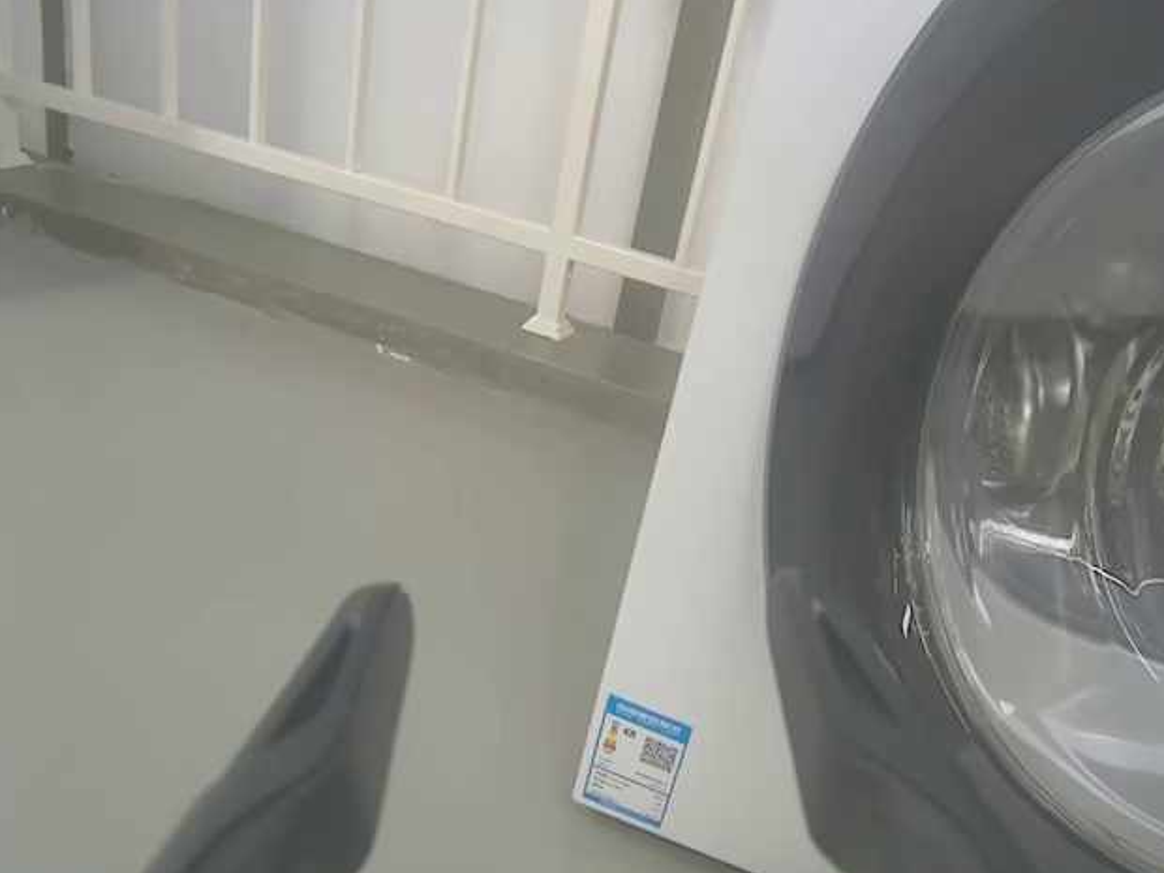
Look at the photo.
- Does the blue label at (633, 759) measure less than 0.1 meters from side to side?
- yep
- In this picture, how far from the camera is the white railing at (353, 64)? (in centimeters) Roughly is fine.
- ~132 centimeters
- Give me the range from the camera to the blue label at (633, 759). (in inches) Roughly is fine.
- ~26 inches
